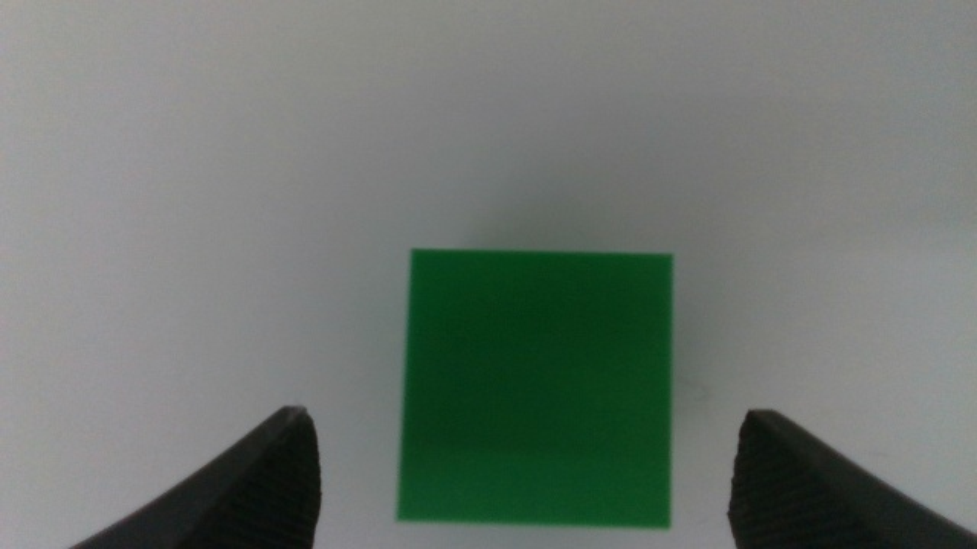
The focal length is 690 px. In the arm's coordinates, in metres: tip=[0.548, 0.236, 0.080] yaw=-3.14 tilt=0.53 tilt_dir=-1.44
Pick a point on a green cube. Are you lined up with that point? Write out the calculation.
Green cube: pixel (538, 449)
Going straight down, the gripper lands at: (528, 449)
Offset right in the picture ≈ 0.002 m
Offset up in the picture ≈ 0.000 m
Picture right, in the arm's axes = (cos(yaw), sin(yaw)) = (cos(-3.14), sin(-3.14)) = (-1.000, -0.002)
Picture up, in the arm's axes = (-sin(yaw), cos(yaw)) = (0.002, -1.000)
Move = offset right * picture right + offset up * picture up = 0.002 * (-1.000, -0.002) + 0.000 * (0.002, -1.000) = (-0.002, 0.000) m
New position = tip + move = (0.548, 0.236) + (-0.002, 0.000) = (0.546, 0.236) m
Length of the move = sqrt((-0.002)^2 + 0.000^2) = 0.002 m
Lined up (within 0.02 m)? 0.002 < 0.02, so yes
